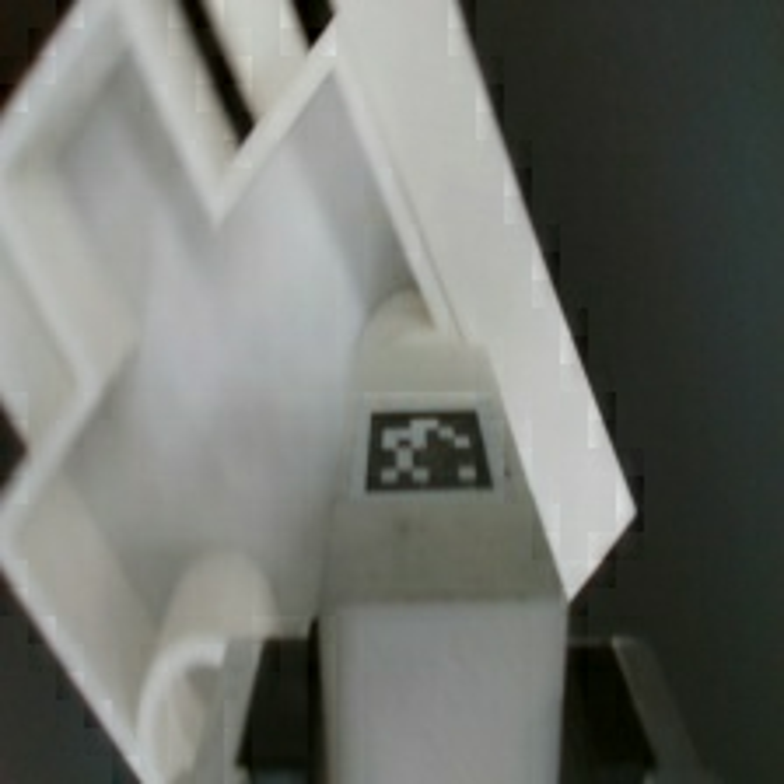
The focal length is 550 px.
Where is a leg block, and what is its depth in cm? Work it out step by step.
Position in the image: (432, 526)
Edge pixels: (334, 539), (544, 539)
Size in pixels = 544 - 334 = 210 px
Real size ≈ 2.8 cm
Depth = focal length · real size / size in pixels = 550 · 2.8 / 210 = 7.3 cm
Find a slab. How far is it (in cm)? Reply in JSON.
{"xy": [211, 316], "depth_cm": 15.0}
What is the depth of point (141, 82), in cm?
13.8
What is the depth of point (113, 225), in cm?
14.4
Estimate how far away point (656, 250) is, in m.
0.159
